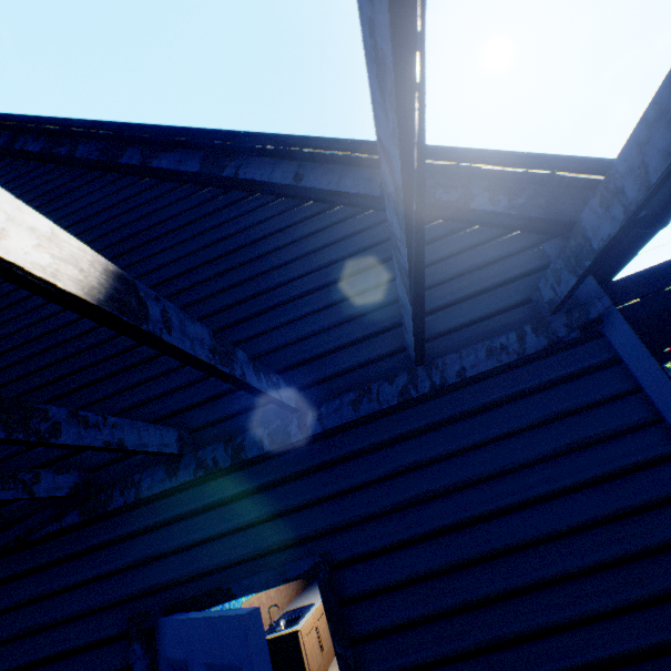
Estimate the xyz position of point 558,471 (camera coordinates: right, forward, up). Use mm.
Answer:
(1138, 1823, -697)

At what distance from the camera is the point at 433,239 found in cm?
247

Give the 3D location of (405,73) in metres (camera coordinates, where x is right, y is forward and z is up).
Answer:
(0.11, 0.58, 0.42)

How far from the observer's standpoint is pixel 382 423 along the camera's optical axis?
2.10 m

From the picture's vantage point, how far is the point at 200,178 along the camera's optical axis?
271cm

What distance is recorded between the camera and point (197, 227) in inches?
119

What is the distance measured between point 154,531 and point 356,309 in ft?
6.24

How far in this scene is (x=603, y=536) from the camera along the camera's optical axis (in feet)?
5.55

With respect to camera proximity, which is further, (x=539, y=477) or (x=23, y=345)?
(x=23, y=345)

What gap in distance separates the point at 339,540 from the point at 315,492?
28 cm

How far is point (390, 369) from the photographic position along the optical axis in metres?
2.21

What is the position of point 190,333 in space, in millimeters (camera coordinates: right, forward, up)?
(-492, 1194, 7)

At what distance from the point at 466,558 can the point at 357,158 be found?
7.66 ft

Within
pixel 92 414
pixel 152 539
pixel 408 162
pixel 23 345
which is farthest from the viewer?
pixel 23 345

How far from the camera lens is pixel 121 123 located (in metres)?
2.96

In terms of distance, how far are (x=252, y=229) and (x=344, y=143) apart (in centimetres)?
101

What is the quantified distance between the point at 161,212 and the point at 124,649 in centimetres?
317

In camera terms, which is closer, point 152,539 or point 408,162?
point 408,162

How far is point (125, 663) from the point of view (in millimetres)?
1949

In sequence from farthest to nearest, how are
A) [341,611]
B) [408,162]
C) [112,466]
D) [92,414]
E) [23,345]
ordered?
[23,345], [112,466], [341,611], [92,414], [408,162]

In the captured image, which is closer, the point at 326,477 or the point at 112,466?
the point at 326,477

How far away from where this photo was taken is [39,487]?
208 cm

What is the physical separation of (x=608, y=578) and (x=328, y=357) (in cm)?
176
